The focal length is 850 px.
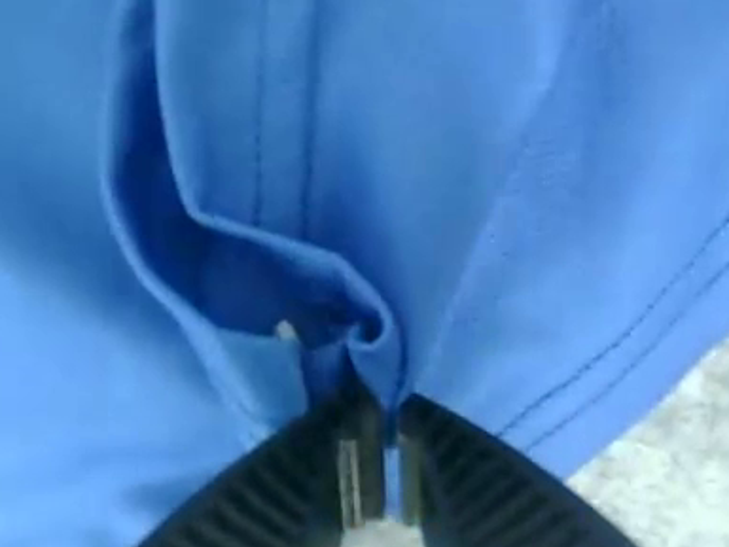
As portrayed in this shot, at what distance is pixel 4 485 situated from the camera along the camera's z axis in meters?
0.15

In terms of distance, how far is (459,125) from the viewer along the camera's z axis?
0.378ft

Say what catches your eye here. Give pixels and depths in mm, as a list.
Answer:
- blue shirt (500, 95): 113 mm

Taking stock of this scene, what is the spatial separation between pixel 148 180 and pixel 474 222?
46 mm

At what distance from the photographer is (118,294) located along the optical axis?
131 millimetres

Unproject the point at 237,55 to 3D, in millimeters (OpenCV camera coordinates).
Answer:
(-17, -29, 114)

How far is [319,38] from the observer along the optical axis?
114 mm

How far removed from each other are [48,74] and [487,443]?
7.7cm

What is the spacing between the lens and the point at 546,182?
0.12 metres

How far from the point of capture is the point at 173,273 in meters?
0.13

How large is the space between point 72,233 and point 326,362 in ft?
0.13

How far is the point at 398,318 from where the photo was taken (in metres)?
0.13

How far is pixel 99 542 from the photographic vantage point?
15.4 cm

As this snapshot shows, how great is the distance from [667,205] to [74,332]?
9.0cm

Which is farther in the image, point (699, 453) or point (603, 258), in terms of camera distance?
point (699, 453)

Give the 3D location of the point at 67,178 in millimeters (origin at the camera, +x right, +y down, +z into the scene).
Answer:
(-42, -13, 125)

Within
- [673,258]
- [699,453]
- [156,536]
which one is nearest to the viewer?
[156,536]

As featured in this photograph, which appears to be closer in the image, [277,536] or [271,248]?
[277,536]
